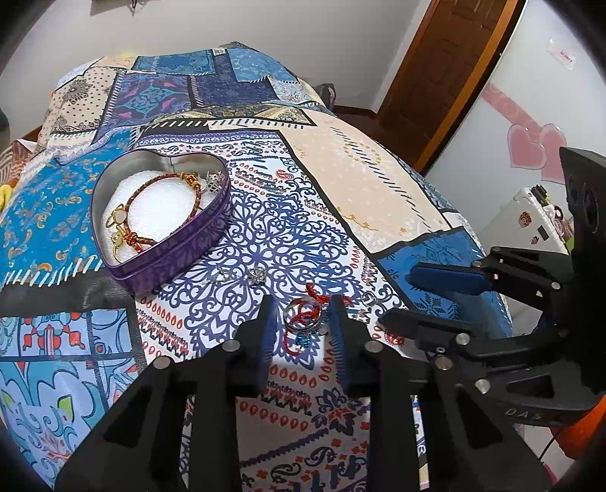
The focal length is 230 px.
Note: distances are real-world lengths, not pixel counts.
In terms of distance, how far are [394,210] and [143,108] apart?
479 mm

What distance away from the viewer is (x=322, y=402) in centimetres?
9.5

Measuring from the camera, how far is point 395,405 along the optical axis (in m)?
0.05

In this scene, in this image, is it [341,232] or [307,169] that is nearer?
[341,232]

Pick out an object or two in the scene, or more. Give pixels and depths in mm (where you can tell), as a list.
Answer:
- purple heart-shaped tin (178, 261): 118 mm
- small silver charm (256, 275): 136 mm
- wooden door (447, 68): 1090 mm
- thin ring (368, 298)
- red braided bracelet (163, 212)
- bedspread (341, 170): 244 mm

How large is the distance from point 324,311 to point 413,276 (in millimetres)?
68

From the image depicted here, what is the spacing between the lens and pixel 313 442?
0.08 m

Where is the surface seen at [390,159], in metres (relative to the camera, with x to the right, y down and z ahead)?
(0.123, -0.120, 0.301)

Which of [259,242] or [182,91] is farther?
[182,91]

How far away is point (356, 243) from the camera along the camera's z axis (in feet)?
0.57

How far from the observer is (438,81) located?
120.3cm

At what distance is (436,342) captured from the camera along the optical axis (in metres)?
0.09

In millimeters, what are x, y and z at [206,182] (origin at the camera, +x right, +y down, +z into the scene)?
(-64, -40, 139)

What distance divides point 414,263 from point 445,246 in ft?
0.20

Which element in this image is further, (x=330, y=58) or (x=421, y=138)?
(x=421, y=138)

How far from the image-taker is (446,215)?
26.8 cm

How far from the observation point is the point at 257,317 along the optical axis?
0.10 m

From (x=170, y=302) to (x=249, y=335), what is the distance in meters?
0.06
